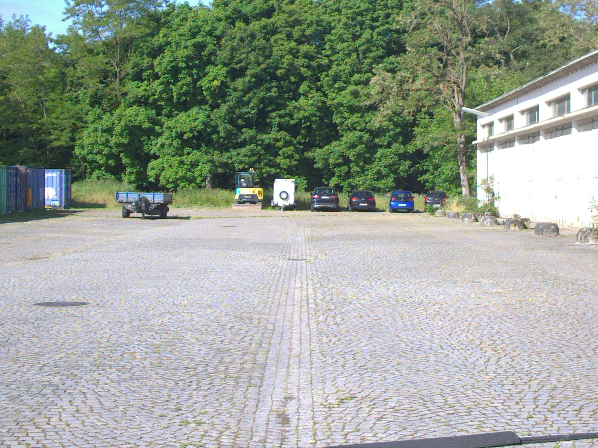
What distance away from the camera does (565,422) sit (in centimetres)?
827

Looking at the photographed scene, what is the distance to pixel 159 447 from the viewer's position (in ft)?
24.8

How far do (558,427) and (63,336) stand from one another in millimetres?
6264

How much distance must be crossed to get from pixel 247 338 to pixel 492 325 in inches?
108

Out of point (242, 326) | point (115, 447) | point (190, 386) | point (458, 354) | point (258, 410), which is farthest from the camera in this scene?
point (242, 326)

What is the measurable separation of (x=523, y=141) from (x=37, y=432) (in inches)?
2057

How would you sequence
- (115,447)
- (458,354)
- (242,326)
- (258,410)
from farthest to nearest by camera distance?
(242,326)
(458,354)
(258,410)
(115,447)

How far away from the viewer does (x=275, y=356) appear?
1179 cm

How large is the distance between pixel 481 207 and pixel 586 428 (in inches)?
2154

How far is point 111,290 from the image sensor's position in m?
19.1

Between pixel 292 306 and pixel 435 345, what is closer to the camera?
pixel 435 345

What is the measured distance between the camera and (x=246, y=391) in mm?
9815

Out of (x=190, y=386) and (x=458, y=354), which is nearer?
(x=190, y=386)

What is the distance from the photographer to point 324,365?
11353 millimetres

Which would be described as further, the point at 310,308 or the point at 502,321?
the point at 310,308

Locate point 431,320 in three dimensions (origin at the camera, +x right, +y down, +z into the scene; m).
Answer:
(1.52, 1.10, 14.71)

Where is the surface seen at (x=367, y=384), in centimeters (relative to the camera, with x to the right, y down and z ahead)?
(54, 127, 1016)

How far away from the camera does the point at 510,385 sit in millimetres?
9769

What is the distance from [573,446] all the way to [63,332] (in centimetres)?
710

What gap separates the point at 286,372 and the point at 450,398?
1.97 meters

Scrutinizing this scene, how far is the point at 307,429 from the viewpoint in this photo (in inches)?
337

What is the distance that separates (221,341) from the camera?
41.5 feet

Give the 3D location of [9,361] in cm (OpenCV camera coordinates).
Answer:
(-254, 120, 1123)
